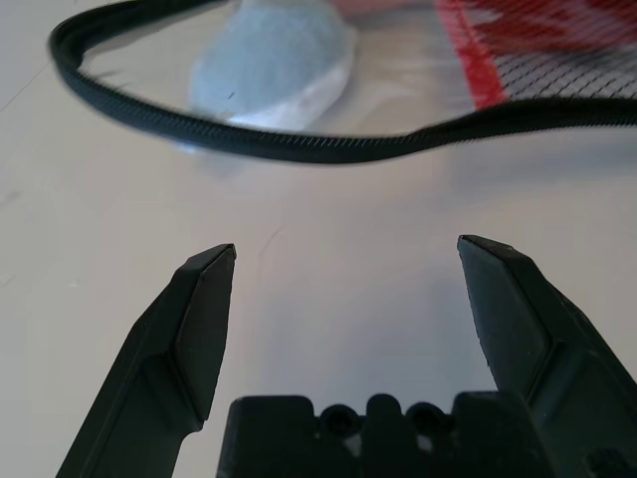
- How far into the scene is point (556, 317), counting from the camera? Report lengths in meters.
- About 0.076m.
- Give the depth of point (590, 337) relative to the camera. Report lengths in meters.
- About 0.072m.
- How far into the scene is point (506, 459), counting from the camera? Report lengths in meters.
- About 0.053m.
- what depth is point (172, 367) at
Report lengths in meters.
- About 0.077m.
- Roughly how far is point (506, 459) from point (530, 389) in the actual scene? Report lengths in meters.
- About 0.031m.
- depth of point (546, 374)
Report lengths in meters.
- About 0.075m.
